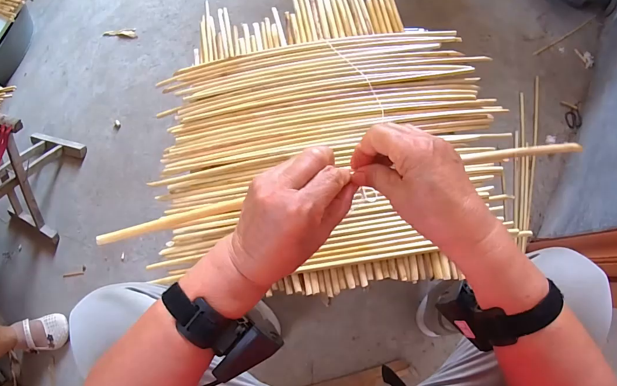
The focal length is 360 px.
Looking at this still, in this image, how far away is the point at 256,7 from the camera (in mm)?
893

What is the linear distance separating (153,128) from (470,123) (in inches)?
28.95

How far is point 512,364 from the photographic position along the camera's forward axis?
0.763 feet

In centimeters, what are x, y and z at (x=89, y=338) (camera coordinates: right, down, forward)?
(-23.9, 14.3, 30.9)

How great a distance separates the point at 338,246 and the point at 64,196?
2.701 ft

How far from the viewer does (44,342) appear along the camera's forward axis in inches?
28.39

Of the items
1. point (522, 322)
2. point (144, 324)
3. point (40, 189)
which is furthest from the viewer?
point (40, 189)

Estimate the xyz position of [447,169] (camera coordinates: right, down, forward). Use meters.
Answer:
(0.095, -0.018, 0.234)

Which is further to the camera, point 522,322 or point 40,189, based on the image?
point 40,189

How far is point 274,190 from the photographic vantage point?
0.825 feet

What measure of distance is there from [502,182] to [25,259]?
52.19 inches

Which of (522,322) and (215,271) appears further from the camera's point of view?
(215,271)

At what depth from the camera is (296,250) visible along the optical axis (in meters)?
0.265

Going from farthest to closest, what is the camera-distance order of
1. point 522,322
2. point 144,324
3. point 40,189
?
1. point 40,189
2. point 144,324
3. point 522,322

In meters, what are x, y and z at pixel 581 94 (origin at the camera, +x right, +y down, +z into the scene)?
(0.757, -0.318, 0.780)

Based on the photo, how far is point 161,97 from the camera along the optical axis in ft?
2.882

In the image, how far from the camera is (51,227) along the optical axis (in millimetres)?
828

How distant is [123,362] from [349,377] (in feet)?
1.872

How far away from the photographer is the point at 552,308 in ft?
0.723

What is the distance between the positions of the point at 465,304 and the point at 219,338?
217 mm

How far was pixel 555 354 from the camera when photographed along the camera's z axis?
20.6 centimetres

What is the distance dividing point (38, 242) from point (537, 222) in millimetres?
1332
